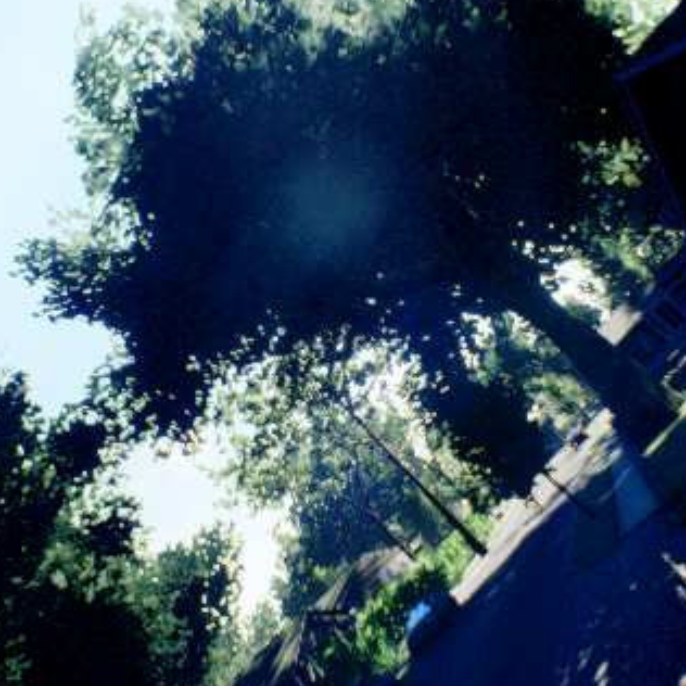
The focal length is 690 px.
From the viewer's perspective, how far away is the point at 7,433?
29363 mm

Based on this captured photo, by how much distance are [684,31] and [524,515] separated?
47051mm

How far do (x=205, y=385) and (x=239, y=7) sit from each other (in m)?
16.0

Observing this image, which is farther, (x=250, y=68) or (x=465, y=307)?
(x=465, y=307)

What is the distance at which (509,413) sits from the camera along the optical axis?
24883 mm

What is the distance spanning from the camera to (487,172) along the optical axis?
26499 millimetres

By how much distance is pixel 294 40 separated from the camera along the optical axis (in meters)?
27.9

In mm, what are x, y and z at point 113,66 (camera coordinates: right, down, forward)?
(-10533, -12788, 31206)

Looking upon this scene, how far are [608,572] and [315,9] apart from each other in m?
22.0

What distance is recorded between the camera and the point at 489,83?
2576 centimetres

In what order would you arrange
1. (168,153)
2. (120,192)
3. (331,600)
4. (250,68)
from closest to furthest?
(168,153) < (250,68) < (120,192) < (331,600)

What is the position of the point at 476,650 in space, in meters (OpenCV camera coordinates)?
(4.08, 9.37, 21.85)

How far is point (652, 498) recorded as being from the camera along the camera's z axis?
738 inches

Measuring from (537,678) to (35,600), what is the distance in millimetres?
43147

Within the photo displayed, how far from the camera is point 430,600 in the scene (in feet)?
111

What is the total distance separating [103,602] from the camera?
48.4 meters

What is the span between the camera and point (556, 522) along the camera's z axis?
32.7 meters

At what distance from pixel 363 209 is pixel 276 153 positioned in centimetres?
369

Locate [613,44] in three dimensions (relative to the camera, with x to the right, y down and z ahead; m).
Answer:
(9.61, -10.71, 24.44)

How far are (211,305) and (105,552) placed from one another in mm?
12564

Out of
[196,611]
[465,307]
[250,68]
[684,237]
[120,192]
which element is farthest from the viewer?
[196,611]

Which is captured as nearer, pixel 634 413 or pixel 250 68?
pixel 250 68

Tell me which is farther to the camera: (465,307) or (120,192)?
(465,307)
